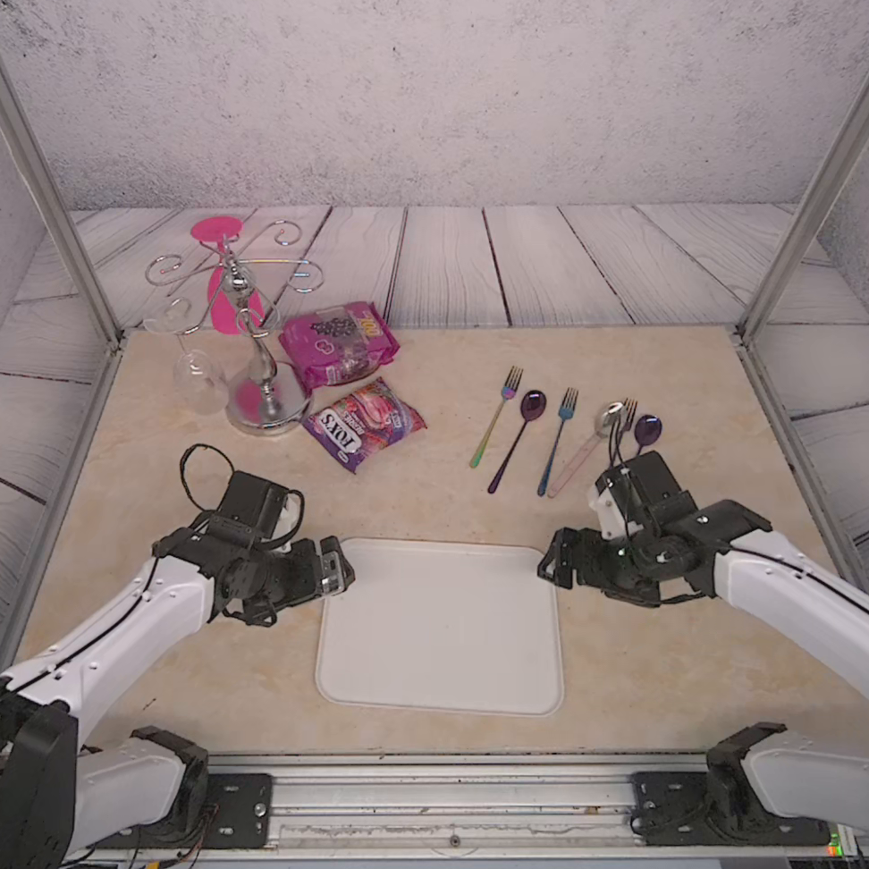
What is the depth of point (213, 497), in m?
0.713
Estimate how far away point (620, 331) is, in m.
1.248
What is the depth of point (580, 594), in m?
0.914
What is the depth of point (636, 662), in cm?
85.0
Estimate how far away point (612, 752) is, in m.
0.810
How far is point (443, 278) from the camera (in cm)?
118.3
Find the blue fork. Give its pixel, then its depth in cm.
(569, 401), 112.6 cm
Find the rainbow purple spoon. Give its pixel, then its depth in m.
(532, 407), 1.109 m
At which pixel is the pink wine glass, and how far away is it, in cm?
(233, 306), 97.2 cm
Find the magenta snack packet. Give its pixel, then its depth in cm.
(346, 341), 113.3 cm
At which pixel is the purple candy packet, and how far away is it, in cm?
(363, 422), 107.5 cm
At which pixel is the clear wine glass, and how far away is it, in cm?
(201, 384), 94.5 cm
